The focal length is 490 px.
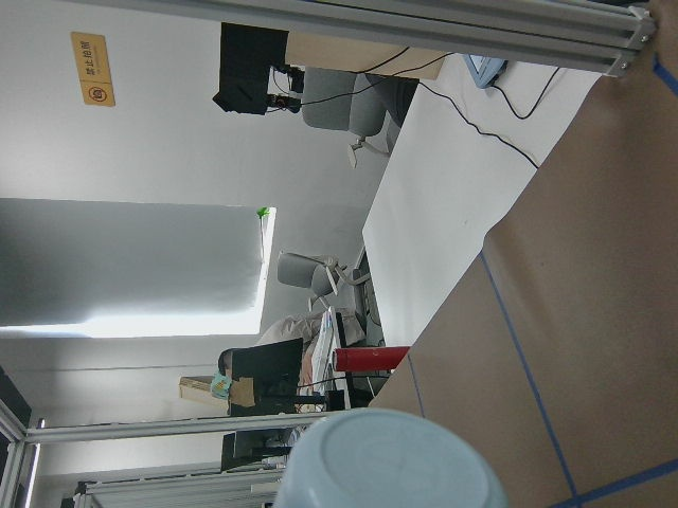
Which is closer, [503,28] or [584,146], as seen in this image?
[503,28]

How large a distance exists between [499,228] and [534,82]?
0.966 feet

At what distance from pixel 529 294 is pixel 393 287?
0.835 metres

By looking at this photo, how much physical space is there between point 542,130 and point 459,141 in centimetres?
30.6

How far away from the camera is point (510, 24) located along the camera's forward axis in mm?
482

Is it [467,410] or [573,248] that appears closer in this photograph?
[573,248]

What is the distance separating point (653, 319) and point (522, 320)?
22.8 centimetres

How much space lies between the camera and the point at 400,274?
58.56 inches

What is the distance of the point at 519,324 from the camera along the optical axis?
0.741 m

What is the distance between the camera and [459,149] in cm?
114.6

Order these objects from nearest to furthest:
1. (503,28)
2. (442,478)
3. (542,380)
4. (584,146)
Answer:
(442,478) < (503,28) < (584,146) < (542,380)

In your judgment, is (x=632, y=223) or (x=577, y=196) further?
(x=577, y=196)

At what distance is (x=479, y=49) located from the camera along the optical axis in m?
0.497

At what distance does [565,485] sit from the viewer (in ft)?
2.103

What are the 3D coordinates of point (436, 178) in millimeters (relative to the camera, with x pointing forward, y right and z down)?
(1256, 248, -190)

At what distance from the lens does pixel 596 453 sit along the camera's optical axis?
23.20 inches

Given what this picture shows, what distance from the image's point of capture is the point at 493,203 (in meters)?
1.004

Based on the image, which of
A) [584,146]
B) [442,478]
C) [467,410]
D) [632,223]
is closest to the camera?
[442,478]

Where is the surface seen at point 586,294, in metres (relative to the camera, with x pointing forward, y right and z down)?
(0.609, 0.306, 0.053)

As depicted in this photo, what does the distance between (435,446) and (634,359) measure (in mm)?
464

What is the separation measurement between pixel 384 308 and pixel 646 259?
1.133 metres

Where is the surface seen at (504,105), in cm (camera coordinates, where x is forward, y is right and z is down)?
(96.5, 32.4, -29.0)

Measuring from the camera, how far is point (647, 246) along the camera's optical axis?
1.718 ft
